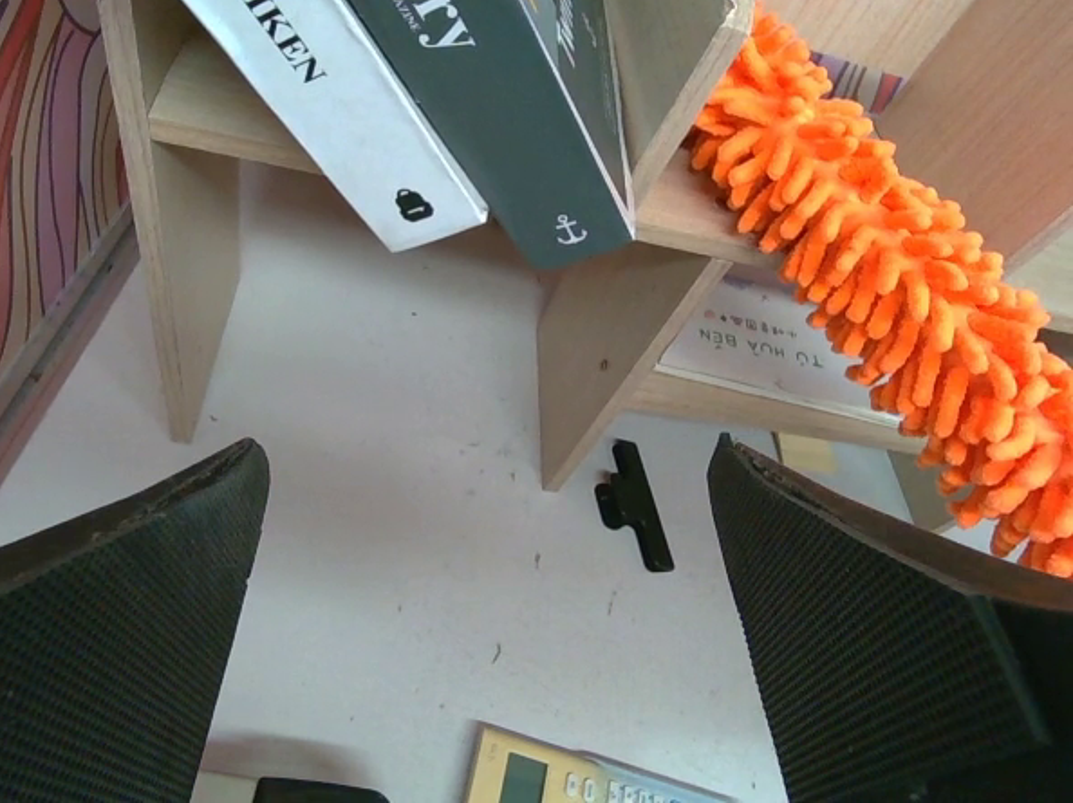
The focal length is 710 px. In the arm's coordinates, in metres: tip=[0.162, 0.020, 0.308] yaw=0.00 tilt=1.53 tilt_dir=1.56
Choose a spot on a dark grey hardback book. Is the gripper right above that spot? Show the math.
Dark grey hardback book: pixel (488, 26)
Going straight down, the gripper lands at: (342, 732)
Gap right in the picture ≈ -0.011 m, after correcting for the viewing angle (in raw pixels, the point is right of the landing spot)
Gap up in the picture ≈ 0.103 m
Picture right, in the arm's axes = (cos(yaw), sin(yaw)) = (cos(0.00), sin(0.00)) = (1.000, 0.000)
Picture up, in the arm's axes = (-sin(yaw), cos(yaw)) = (0.000, 1.000)
Move = gap right × picture right + gap up × picture up = -0.011 × (1.000, 0.000) + 0.103 × (0.000, 1.000) = (-0.011, 0.103) m
New position = tip + move = (0.162, 0.020) + (-0.011, 0.103) = (0.151, 0.123) m
Distance to move = √((-0.011)² + 0.103²) = 0.104 m
Lined up (within 0.02 m)? 0.104 ≥ 0.02, so no
